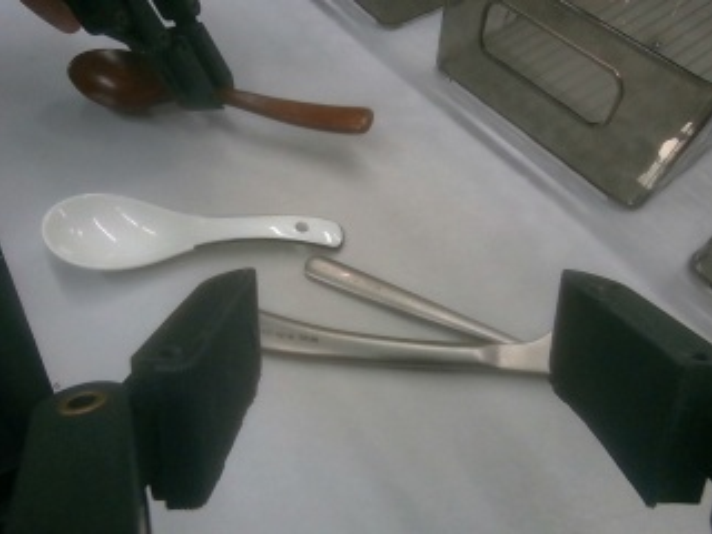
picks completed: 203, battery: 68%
Operator: Quick sanity check: the spot at <183, 270> more than 21 inches out from the camera? Answer yes or no.
Robot: no
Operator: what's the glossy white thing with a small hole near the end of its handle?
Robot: It's a spoon.
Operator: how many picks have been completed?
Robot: 203 picks
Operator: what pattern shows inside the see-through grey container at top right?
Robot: It has a row of parallel lines inside.
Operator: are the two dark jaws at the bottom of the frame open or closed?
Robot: They're open, with a wide gap between them.
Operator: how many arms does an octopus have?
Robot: Eight
Operator: Need to know if the spot at <294, 76> is further from the camera than the spot at <535, 101>. Answer yes or no.
Robot: yes
Operator: Give me the range from the camera to the spot at <457, 134>. I need it in inches. Leave out the unit.
Robot: 10.8
